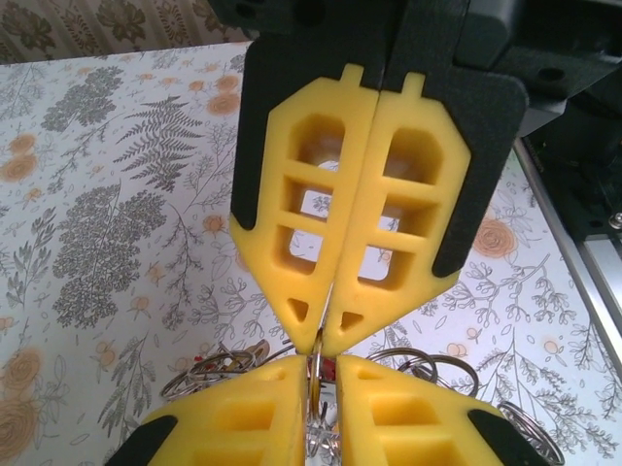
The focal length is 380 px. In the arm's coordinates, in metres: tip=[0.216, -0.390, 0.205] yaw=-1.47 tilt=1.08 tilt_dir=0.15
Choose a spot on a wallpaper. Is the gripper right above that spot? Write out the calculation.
Wallpaper: pixel (126, 281)
Spot straight below the gripper: (347, 452)
Error right in the picture ≈ -0.184 m
Error up in the picture ≈ 0.131 m
Picture right, in the arm's axes = (cos(yaw), sin(yaw)) = (cos(-1.47), sin(-1.47)) = (0.101, -0.995)
Picture up, in the arm's axes = (-sin(yaw), cos(yaw)) = (0.995, 0.101)
Move = error right * picture right + error up * picture up = -0.184 * (0.101, -0.995) + 0.131 * (0.995, 0.101) = (0.112, 0.196) m
Goal = tip + move = (0.216, -0.390) + (0.112, 0.196) = (0.328, -0.194) m
Length of the move = sqrt(0.112^2 + 0.196^2) = 0.226 m
Lined up (within 0.02 m)? 0.226 >= 0.02, so no
